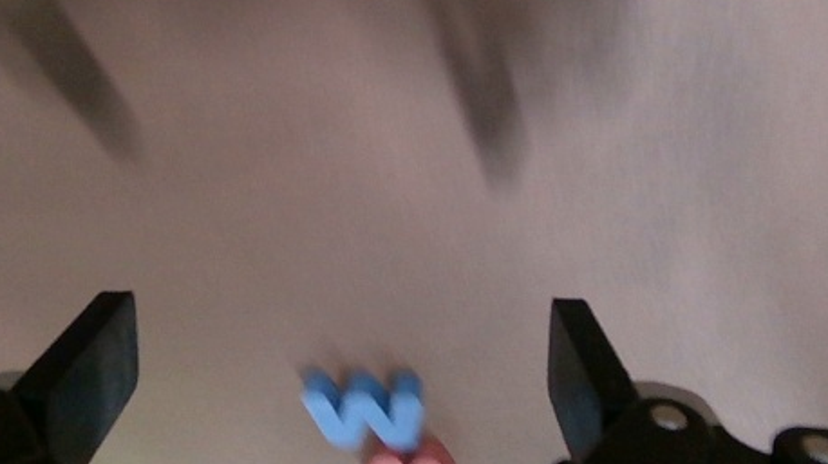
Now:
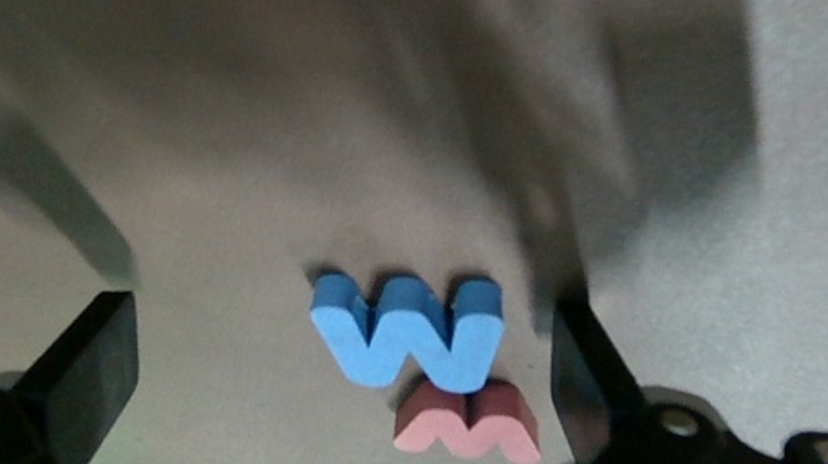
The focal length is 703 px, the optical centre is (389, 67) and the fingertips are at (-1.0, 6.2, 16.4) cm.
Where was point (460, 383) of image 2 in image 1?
[400, 441]
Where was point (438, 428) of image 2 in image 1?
out of view
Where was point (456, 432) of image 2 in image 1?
out of view
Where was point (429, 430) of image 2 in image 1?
out of view
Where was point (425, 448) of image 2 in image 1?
out of view
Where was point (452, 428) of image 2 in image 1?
out of view
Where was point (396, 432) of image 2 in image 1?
out of view
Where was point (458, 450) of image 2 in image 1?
out of view
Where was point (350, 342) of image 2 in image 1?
[327, 415]
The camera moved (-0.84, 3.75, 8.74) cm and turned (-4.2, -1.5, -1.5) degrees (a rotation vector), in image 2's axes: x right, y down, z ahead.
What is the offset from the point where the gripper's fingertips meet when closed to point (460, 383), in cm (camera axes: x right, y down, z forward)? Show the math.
Match in image 1: (400, 441)
Lens distortion: small
Corrected for the turn = (400, 441) rotated by (4.2, 1.5, 1.5) degrees = (409, 378)
Disparity in x = 409 - 460 = -51 px
Pixels from centre = 409 - 389 = 20 px
Depth = (focal length * move right - pixels from centre * move ahead) / disparity = (703 * (-0.84) - 20 * 8.74) / (-51) = (-590.52 - 174.8) / (-51) = -765.32 / (-51) = 15.0 cm
Right of the camera = (x - centre x) * depth / focal length = (460 - 389) * 15.0 / 703 = 1.5 cm
Down from the camera = (y - centre y) * depth / focal length = (383 - 67) * 15.0 / 703 = 6.7 cm
From the fingertips = (right, down, depth) - fingertips = (1.5, 6.7, 15.0) - (-1.0, 6.2, 16.4) = (2.5, 0.5, -1.4) cm
Between the fingers? maybe
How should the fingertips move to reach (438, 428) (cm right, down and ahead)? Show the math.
Match in image 1: out of view, so can't triangulate
Depth: about 16.2 cm
Right of the camera = (x - centre x) * depth / focal length = (438 - 389) * 16.2 / 703 = 1.1 cm
Down from the camera = (y - centre y) * depth / focal length = (428 - 67) * 16.2 / 703 = 8.3 cm
From the fingertips = (right, down, depth) - fingertips = (1.1, 8.3, 16.2) - (-1.0, 6.2, 16.4) = (2.1, 2.1, -0.2) cm
Between the fingers? no
